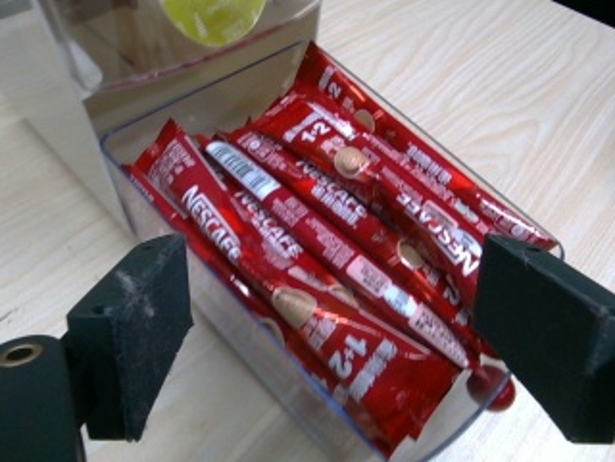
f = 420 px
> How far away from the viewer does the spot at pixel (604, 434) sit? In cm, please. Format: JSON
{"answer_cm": 7.1}
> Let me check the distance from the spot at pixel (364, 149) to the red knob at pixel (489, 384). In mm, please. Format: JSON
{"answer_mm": 108}
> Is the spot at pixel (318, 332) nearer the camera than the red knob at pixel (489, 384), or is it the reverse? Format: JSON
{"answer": "spot at pixel (318, 332)"}
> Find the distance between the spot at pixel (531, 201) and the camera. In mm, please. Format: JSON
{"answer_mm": 282}
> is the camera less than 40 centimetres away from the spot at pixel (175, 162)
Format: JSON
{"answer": true}
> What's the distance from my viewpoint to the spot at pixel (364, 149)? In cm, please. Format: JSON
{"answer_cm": 18.9}
